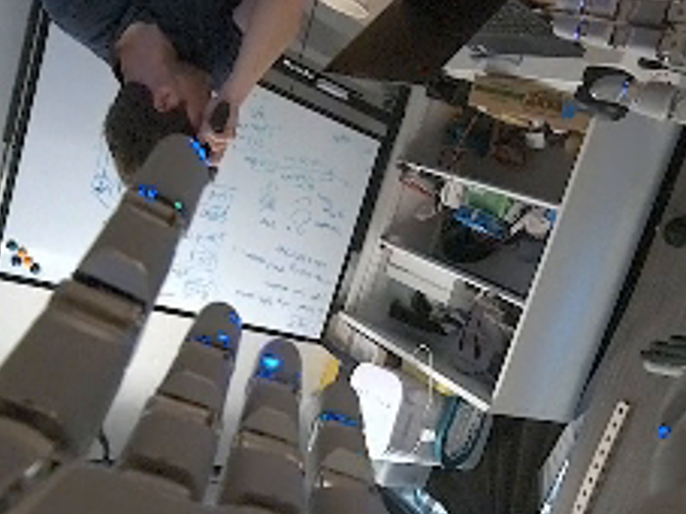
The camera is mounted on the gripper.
### Measure how far pixel <542, 337> and pixel <288, 285> are from each other. Use feet. Roughly is fine. Answer in JSON.
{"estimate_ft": 3}

### From the camera's point of view, is pixel <542, 337> or pixel <312, 104> farther away? Answer in JSON.
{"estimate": "pixel <312, 104>"}

### Checking: how far is pixel <339, 343> from my camera right now? Use feet. Roughly is fine. Answer in JSON.
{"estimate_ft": 9}

### please estimate depth for pixel <545, 297>
Use feet. Roughly is fine. Answer in JSON.
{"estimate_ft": 7}

